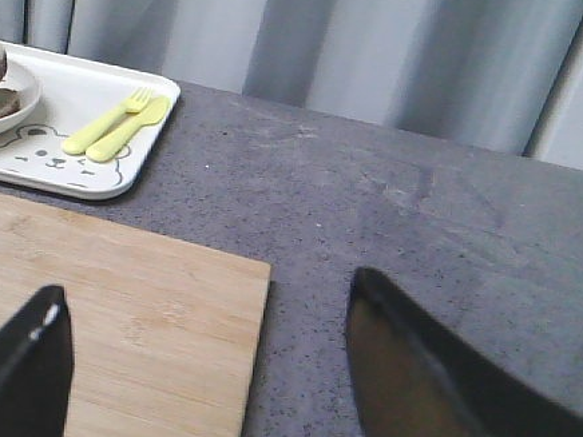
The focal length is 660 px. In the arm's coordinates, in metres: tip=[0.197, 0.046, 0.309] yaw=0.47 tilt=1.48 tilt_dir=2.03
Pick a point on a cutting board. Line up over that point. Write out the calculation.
Cutting board: pixel (99, 289)
Where the gripper would land: below the image
Offset right in the image ≈ -0.045 m
Offset up in the image ≈ 0.230 m
Image right, in the arm's axes = (cos(yaw), sin(yaw)) = (cos(0.47), sin(0.47)) = (0.892, 0.453)
Image up, in the arm's axes = (-sin(yaw), cos(yaw)) = (-0.453, 0.892)
Move = offset right × image right + offset up × image up = -0.045 × (0.892, 0.453) + 0.230 × (-0.453, 0.892) = (-0.144, 0.185) m
Target = tip + move = (0.197, 0.046) + (-0.144, 0.185) = (0.053, 0.231) m
Distance to move = √((-0.144)² + 0.185²) = 0.234 m
Lined up before moving (within 0.02 m)? 0.234 ≥ 0.02, so no
